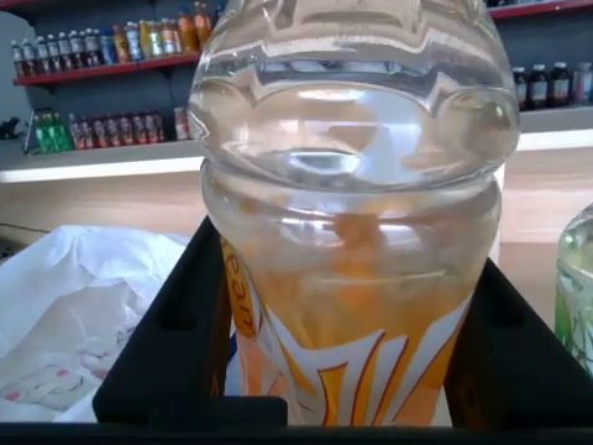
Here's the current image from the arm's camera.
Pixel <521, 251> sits five hundred forty-eight millimetres from the camera.
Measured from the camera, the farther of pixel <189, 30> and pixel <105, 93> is pixel <105, 93>.
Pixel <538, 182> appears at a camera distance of five hundred thirty-two millimetres.
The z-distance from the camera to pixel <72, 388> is four hundred nine millimetres.
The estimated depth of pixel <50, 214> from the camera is seven hundred fifty-nine millimetres.
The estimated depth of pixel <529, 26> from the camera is one thousand seven hundred forty-eight millimetres.
